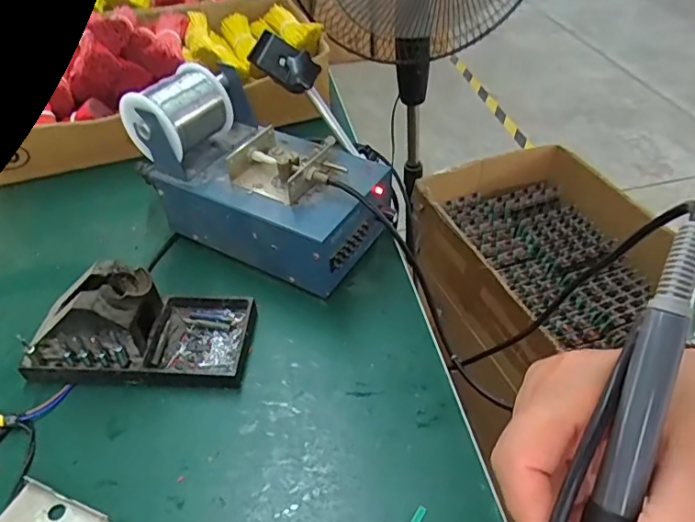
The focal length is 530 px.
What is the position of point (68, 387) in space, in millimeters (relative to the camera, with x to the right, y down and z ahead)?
(-206, 93, 390)

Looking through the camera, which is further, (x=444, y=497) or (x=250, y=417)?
(x=250, y=417)

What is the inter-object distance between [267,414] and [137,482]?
93 millimetres

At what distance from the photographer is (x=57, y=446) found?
35.9 centimetres

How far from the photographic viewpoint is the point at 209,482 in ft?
1.11

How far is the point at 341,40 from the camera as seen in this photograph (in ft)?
3.05

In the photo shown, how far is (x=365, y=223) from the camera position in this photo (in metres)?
0.46

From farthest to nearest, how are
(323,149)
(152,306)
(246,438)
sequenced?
1. (323,149)
2. (152,306)
3. (246,438)

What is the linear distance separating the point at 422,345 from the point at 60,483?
0.880 ft

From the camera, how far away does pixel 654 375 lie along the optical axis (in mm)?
165

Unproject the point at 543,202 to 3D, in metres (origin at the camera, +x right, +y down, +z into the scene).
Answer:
(0.361, -0.107, 0.970)

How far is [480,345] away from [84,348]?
1.896ft

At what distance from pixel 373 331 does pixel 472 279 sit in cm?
38.1

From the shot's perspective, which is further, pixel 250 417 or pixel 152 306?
pixel 152 306

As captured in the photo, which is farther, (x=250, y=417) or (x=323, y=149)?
(x=323, y=149)

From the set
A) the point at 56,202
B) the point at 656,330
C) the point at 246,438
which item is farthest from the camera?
the point at 56,202

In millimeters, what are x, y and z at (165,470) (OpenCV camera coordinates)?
(-119, 137, 345)

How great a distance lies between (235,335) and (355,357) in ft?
0.31

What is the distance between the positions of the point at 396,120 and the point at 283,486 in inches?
39.90

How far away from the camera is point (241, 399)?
0.38 m

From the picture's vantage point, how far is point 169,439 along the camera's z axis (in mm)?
360

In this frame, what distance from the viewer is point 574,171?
947 mm

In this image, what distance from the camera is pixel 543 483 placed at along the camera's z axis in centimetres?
17.2
